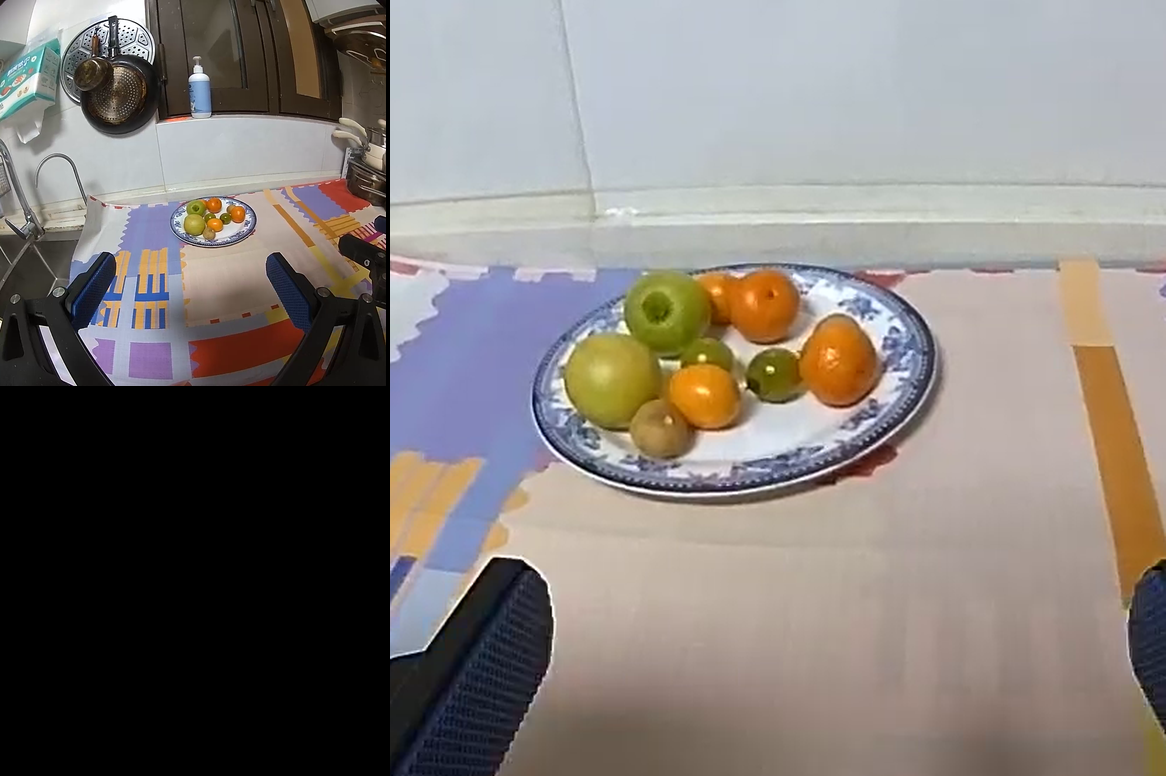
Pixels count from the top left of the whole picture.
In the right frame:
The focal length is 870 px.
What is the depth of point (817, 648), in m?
0.317
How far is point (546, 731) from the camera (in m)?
0.284
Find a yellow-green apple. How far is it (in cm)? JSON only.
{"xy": [610, 379], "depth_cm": 42.0}
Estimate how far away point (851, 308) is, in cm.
52.1
